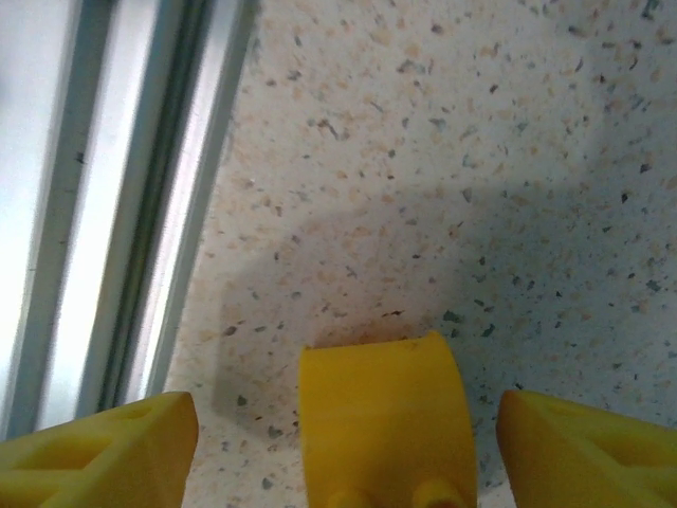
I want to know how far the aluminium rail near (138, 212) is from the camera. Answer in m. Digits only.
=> 0.104
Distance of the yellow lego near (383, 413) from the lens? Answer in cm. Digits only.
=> 8.5
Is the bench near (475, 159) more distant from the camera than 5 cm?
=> Yes.
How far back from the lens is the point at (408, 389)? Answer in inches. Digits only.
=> 3.4
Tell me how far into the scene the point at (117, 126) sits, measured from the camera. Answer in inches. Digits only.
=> 3.9
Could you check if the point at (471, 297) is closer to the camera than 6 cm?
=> No.
